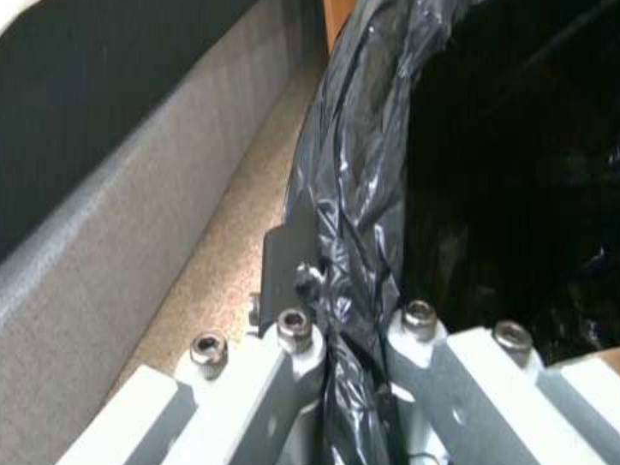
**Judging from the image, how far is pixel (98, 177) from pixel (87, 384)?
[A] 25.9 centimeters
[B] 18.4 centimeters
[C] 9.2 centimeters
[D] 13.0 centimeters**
B

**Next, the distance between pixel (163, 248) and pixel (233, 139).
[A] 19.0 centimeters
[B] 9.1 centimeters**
A

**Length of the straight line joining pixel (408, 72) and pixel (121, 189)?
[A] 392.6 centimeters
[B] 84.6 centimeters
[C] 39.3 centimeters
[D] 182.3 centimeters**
C

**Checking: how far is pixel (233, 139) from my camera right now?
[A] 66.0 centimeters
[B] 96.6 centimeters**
A

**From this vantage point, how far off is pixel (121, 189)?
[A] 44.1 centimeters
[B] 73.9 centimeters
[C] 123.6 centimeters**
A

